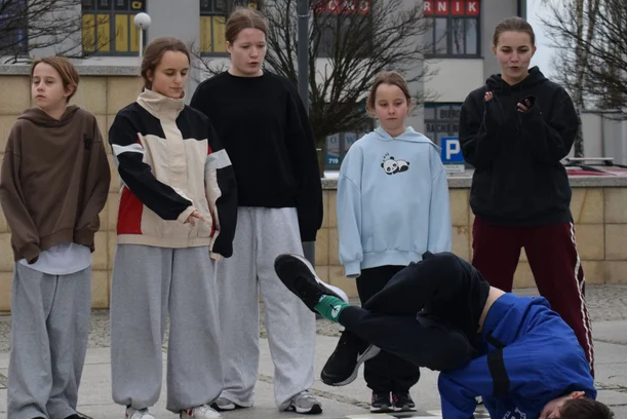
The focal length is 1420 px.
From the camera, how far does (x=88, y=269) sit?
23.7 ft

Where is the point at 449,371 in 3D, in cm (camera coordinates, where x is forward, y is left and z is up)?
(569, -54, -64)

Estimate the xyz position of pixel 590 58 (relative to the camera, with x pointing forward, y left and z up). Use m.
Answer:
(36.17, -6.93, 3.80)

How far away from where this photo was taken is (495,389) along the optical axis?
553 centimetres

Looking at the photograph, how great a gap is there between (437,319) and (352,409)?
5.96 feet

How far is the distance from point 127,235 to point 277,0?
1352 inches

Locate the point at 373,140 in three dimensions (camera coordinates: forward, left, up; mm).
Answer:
(7773, -323, 377)

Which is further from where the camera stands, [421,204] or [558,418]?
[421,204]

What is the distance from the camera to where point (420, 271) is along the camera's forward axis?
5819mm

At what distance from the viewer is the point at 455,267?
5.80 metres

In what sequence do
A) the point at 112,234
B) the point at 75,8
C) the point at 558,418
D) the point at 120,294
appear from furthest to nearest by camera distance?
the point at 75,8 → the point at 112,234 → the point at 120,294 → the point at 558,418

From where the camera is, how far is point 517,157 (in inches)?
293

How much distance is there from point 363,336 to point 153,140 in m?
1.81

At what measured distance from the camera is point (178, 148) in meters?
7.19

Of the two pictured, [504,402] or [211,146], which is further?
[211,146]

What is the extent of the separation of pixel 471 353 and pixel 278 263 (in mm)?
1292

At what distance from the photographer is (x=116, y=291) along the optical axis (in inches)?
281

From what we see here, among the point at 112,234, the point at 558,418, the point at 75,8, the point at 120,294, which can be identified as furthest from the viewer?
the point at 75,8

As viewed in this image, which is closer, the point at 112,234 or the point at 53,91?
the point at 53,91

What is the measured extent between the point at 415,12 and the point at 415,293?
38156mm

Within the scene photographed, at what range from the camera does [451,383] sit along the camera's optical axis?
18.6 ft

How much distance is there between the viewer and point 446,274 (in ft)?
18.9

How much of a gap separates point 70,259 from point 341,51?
1263 inches
